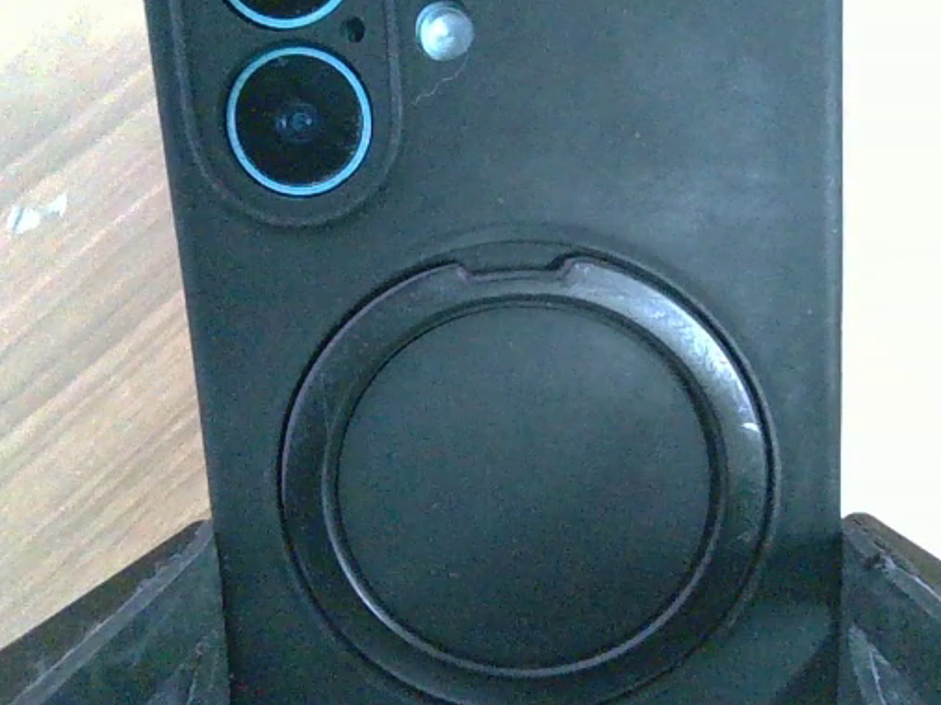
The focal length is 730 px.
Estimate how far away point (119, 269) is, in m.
0.210
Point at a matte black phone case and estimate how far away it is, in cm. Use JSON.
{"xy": [520, 375], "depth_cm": 8.0}
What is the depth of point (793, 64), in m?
0.077
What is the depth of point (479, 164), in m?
0.077
